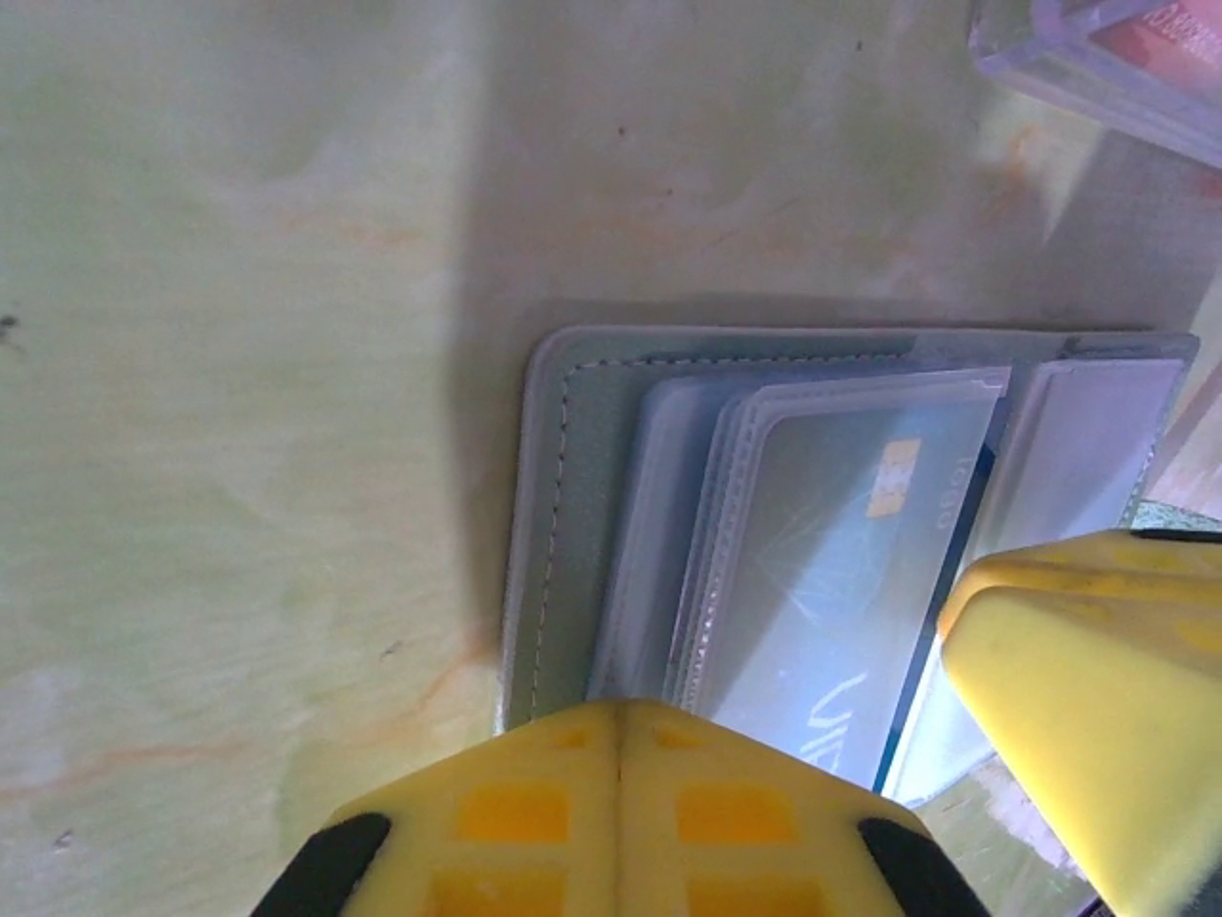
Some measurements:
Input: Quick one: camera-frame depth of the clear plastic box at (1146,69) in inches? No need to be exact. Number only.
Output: 4
